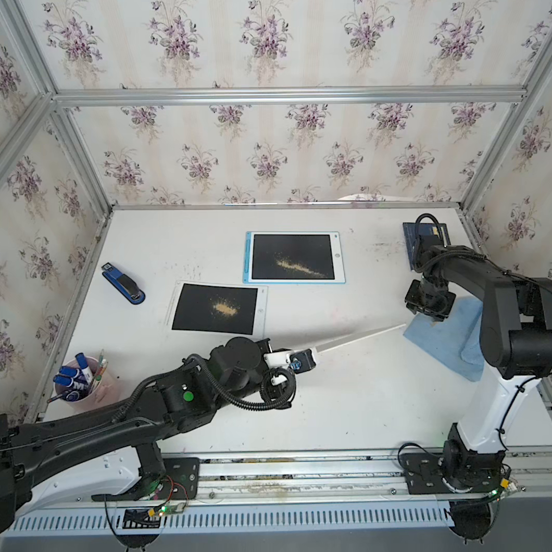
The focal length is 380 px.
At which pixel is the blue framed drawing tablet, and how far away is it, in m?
(296, 257), 1.106 m
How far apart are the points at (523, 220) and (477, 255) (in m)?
0.49
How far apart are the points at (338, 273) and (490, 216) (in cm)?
54.1
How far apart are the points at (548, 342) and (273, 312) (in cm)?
60.1
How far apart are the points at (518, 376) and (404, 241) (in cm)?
64.4
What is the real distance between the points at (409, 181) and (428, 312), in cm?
51.0
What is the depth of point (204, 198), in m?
1.25
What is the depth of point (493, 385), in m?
0.57
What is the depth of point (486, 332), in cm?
55.5
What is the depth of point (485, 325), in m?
0.56
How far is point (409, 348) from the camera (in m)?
0.94
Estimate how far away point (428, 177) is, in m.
1.22
